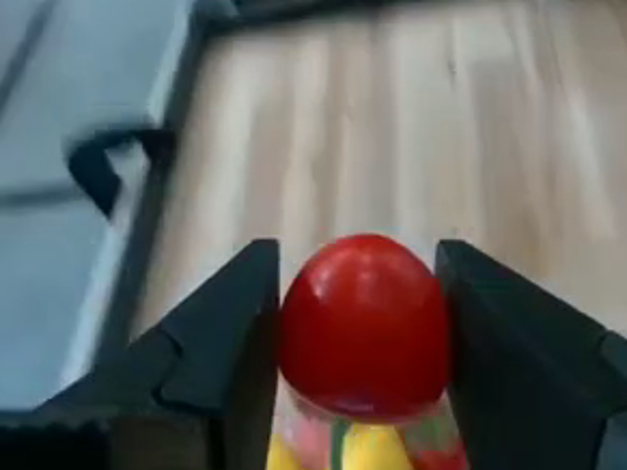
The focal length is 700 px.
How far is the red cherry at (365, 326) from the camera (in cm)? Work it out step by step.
True size ≈ 2.4 cm
Opposite edges: (365, 236), (365, 421)
Size in pixels = 421 − 236 = 185 px
Distance from the camera = focal length × true size ÷ size in pixels = 700 × 2.4 ÷ 185 = 9.1 cm
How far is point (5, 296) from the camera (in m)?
1.724
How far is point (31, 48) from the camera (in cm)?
247.0
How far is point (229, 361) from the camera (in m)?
0.066
